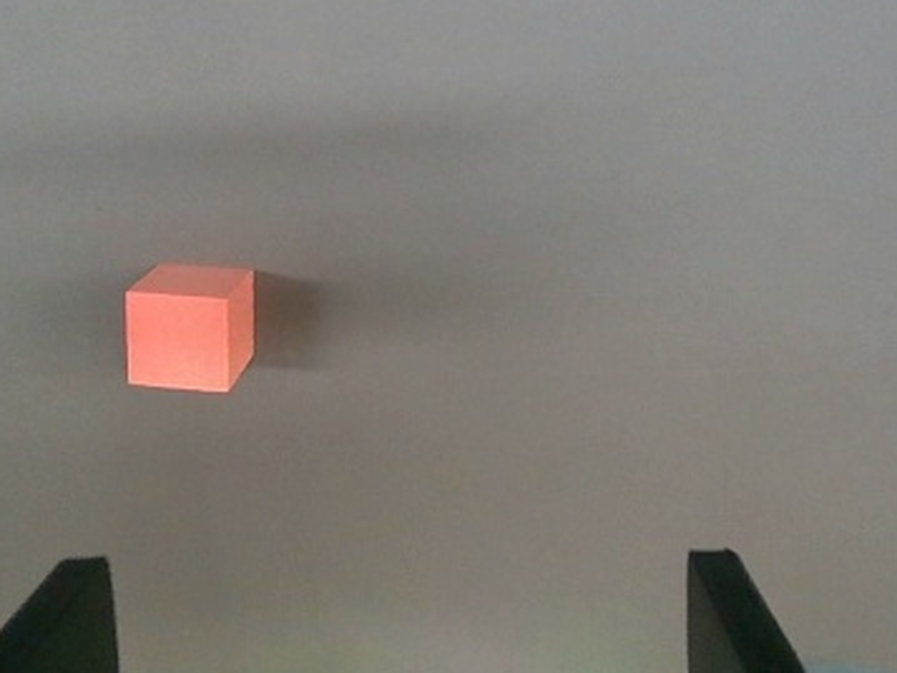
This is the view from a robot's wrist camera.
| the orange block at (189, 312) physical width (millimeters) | 75 |
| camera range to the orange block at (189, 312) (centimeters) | 57 |
